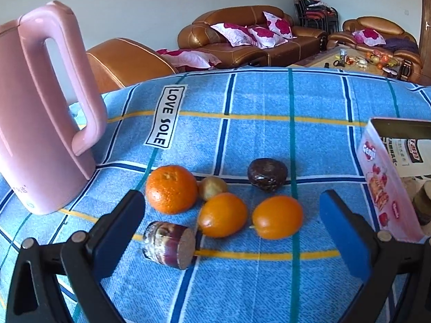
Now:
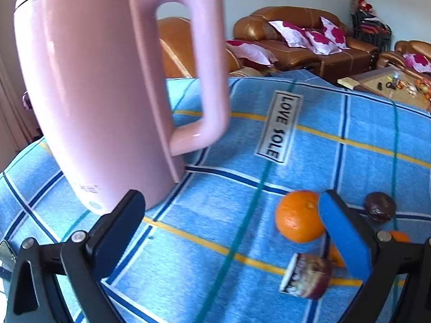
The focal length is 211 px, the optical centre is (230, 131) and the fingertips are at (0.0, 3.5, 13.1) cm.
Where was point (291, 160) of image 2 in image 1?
[174, 143]
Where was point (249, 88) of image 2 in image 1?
[144, 89]
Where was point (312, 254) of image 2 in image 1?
[183, 224]
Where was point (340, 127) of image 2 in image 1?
[224, 104]
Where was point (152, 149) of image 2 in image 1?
[62, 153]
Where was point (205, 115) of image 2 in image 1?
[87, 121]
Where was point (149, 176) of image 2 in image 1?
[63, 175]
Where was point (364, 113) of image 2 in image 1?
[251, 85]
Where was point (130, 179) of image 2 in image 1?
[49, 178]
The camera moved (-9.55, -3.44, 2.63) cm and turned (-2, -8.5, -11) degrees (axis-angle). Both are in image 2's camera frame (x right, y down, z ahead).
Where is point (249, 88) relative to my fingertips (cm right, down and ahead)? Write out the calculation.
Same point in image 1: (144, 89)
Lens distortion: too large to triangulate
Depth by eye ≈ 27.7 cm
Right of the camera ≈ 2.5 cm
Down from the camera ≈ -5.8 cm
From the fingertips = (right, down, depth) − fingertips = (2.5, -5.8, 27.7) − (0.0, 3.5, 13.1) = (2.5, -9.3, 14.6) cm
Between the fingers? no
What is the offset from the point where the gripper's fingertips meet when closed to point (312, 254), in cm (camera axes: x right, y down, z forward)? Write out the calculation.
Same point in image 1: (183, 224)
Lens distortion: too large to triangulate
Depth by eye ≈ 14.4 cm
Right of the camera ≈ 6.9 cm
Down from the camera ≈ 10.3 cm
From the fingertips = (right, down, depth) − fingertips = (6.9, 10.3, 14.4) − (0.0, 3.5, 13.1) = (6.9, 6.8, 1.3) cm
Between the fingers? no
